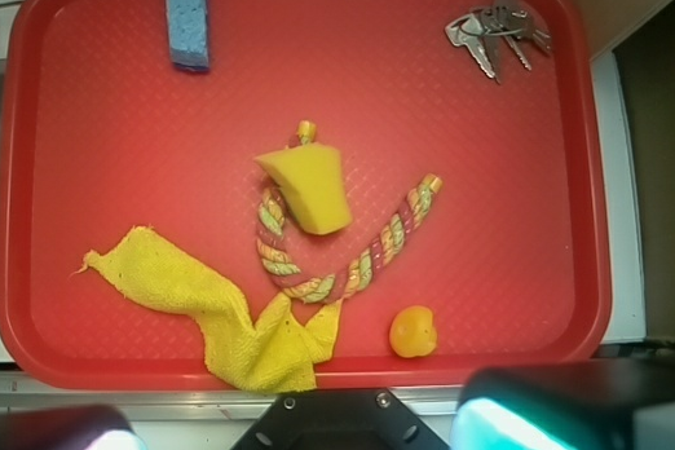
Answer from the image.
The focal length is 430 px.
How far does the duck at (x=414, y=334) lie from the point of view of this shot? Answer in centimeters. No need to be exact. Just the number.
27
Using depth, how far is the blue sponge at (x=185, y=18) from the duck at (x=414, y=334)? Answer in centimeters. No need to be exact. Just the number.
26
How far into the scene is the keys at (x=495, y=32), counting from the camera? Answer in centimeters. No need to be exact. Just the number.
30
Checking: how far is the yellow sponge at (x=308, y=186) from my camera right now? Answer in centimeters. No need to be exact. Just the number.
25
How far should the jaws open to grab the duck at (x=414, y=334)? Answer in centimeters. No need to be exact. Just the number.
3
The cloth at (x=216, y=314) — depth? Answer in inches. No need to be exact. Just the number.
10
